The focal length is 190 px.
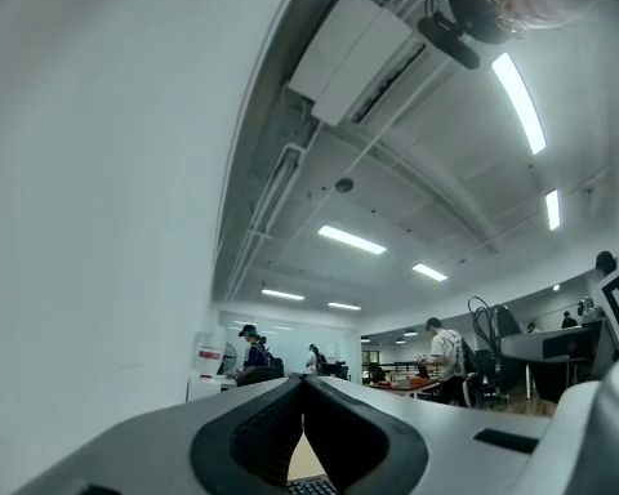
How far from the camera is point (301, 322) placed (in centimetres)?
569.0

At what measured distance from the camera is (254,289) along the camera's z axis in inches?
218.37

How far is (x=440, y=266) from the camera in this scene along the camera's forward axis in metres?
4.83

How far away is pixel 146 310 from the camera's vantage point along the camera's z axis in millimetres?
362

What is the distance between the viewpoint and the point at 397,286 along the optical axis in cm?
617.8

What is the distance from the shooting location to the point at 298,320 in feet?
18.72

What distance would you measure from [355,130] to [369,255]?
10.950ft

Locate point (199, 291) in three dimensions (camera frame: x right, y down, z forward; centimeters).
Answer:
(-88.6, 33.8, 139.5)

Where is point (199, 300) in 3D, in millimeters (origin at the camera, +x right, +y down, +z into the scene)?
(-963, 447, 1501)

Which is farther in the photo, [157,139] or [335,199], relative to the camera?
[335,199]

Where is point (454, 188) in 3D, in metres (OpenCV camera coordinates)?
(2.261, -0.983, 2.720)

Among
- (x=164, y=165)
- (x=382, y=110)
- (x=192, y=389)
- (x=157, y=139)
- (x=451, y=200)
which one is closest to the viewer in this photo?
(x=157, y=139)

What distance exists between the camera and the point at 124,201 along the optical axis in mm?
217

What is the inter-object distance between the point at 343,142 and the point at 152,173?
234.8 centimetres

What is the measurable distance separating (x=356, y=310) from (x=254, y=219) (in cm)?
502.7

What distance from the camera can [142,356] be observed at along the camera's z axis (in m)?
0.34

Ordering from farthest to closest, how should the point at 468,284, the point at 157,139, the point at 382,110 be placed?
the point at 468,284, the point at 382,110, the point at 157,139

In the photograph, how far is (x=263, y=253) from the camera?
15.918 feet

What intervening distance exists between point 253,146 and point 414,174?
2141 millimetres

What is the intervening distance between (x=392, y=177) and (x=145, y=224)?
10.218ft

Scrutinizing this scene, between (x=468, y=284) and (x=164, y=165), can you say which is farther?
(x=468, y=284)

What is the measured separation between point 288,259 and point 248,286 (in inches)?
60.95
